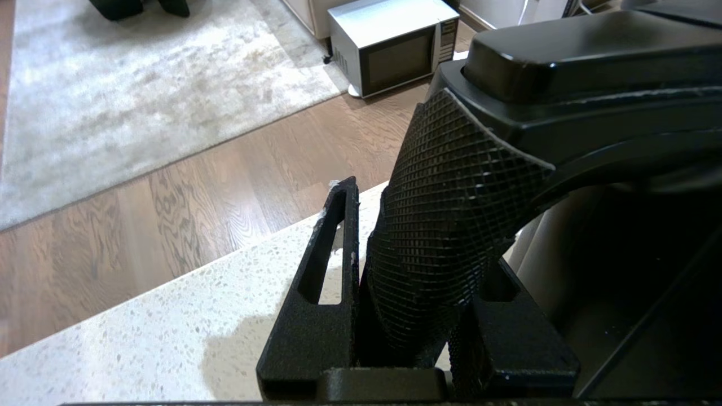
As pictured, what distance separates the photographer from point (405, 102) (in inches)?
66.84

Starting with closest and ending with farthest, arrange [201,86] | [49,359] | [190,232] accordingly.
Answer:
[49,359]
[190,232]
[201,86]

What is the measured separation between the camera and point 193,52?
2073mm

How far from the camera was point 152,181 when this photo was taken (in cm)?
155.9

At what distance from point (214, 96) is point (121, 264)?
93.2 cm

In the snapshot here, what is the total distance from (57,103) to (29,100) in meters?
0.173

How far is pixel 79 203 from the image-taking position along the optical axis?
1.516 m

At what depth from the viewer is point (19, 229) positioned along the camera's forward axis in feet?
4.791

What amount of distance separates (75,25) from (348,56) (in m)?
1.945

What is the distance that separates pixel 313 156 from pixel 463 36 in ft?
3.487

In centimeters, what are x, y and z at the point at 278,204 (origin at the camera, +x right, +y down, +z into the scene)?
(-32.8, -1.2, 144.5)

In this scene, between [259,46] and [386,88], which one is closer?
[386,88]

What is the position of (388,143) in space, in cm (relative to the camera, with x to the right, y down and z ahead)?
(11.7, -27.5, 157.2)

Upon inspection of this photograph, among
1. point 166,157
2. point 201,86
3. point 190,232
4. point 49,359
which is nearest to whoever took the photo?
point 49,359

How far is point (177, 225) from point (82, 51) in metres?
1.542

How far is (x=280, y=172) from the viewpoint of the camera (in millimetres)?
1538

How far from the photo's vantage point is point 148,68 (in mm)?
2012

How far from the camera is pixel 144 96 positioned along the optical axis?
6.172 feet

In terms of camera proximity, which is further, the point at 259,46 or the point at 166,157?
the point at 259,46

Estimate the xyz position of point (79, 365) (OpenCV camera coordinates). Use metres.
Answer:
(-0.222, 0.125, 0.285)

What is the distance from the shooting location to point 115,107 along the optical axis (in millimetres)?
1842

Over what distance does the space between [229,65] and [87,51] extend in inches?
36.25

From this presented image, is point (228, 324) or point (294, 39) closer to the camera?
point (228, 324)
